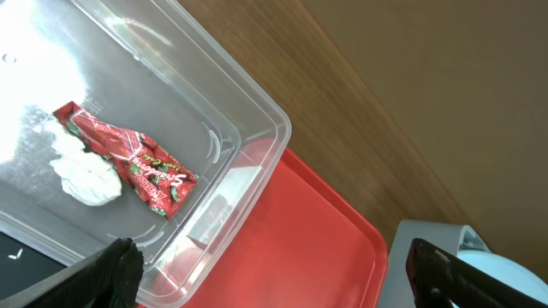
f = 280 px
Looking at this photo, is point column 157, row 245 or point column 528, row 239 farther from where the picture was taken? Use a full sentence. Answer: Checking point column 157, row 245 against point column 528, row 239, the farther from the camera turns out to be point column 528, row 239.
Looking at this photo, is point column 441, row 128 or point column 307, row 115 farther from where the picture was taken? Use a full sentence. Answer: Checking point column 441, row 128 against point column 307, row 115, the farther from the camera turns out to be point column 441, row 128.
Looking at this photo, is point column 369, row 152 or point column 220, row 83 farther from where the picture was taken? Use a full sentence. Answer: Checking point column 369, row 152 against point column 220, row 83, the farther from the camera turns out to be point column 369, row 152.
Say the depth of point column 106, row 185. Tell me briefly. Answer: Point column 106, row 185 sits 9.0 inches from the camera.
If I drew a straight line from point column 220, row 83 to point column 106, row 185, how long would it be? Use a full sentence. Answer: The estimated distance from point column 106, row 185 to point column 220, row 83 is 5.3 inches.
